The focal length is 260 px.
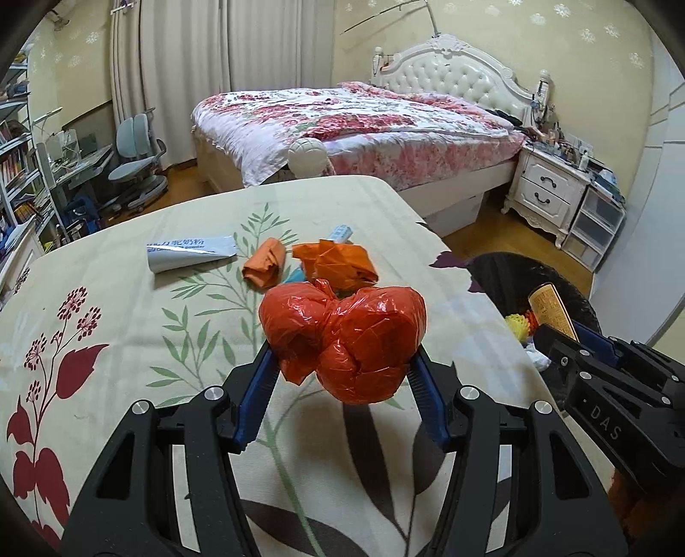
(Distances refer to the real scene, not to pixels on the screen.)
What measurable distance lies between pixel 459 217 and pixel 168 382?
150.3cm

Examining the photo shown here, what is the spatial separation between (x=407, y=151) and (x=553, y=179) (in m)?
1.283

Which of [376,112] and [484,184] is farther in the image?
[484,184]

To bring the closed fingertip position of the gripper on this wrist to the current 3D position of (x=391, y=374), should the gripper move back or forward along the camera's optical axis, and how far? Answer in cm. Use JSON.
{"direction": "back", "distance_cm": 4.0}

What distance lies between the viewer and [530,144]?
1309 mm

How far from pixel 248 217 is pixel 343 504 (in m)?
0.298

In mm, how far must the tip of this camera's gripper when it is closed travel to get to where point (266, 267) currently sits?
110

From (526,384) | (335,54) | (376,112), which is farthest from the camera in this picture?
(335,54)

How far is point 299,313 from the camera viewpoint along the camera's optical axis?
4.00 inches

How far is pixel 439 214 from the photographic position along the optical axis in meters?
1.214

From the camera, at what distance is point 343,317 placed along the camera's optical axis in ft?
0.316

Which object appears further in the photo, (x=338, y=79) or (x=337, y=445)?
(x=338, y=79)

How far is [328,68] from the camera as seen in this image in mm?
2529

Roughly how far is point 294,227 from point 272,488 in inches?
9.76

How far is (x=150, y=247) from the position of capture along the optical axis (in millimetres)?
204

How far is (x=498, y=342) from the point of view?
188mm

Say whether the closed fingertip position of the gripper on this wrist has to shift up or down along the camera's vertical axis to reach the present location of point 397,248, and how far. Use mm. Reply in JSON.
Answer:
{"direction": "up", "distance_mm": 64}

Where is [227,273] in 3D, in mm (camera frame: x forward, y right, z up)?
(229, -107, 3)

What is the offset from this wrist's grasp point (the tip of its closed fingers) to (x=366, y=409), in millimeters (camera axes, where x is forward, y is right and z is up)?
(16, 14, -46)

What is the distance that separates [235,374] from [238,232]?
0.745ft

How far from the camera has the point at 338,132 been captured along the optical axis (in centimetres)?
64.2

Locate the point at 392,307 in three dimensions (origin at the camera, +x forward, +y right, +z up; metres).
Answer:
(0.090, 0.017, -0.011)

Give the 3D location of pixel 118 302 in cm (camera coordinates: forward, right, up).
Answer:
(19.4, -22.7, -2.6)

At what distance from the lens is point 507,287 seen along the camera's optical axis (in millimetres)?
388

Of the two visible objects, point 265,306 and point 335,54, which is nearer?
point 265,306

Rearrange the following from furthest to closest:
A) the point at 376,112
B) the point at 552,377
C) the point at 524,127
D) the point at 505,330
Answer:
the point at 524,127 → the point at 376,112 → the point at 552,377 → the point at 505,330

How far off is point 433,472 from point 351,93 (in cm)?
252.5
